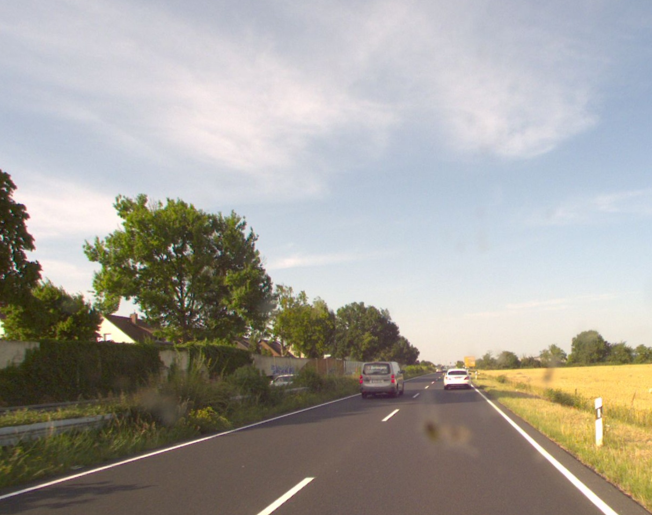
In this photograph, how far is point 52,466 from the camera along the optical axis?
903 centimetres

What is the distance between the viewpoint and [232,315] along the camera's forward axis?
55296 mm

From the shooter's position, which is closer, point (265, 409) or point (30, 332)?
point (265, 409)

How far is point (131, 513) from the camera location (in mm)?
5811

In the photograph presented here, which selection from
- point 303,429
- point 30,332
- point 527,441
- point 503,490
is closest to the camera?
point 503,490

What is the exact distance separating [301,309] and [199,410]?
64309mm

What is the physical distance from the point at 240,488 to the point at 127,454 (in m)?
4.63

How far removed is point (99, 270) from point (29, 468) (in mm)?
44628

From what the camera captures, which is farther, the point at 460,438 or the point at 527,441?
the point at 460,438

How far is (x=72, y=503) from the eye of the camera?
21.3ft

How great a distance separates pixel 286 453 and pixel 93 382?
24601 mm

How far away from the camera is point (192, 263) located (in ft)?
186

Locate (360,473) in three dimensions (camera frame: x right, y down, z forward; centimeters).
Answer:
(47, 299, 705)

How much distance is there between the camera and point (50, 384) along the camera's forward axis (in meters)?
27.9

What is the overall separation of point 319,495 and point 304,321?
7176cm

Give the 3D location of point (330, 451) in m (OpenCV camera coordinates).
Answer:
(0.07, 3.45, 9.22)

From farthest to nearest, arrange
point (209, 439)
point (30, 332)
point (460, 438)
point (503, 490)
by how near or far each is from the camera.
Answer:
point (30, 332), point (209, 439), point (460, 438), point (503, 490)

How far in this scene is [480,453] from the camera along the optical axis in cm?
834

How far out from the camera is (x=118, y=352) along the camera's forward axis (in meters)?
33.1

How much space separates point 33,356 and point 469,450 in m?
24.3

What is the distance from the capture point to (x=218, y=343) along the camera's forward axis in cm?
4684

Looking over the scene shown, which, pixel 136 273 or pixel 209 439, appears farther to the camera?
pixel 136 273

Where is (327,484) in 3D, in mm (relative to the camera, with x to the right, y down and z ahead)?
(2, 2870, 6505)
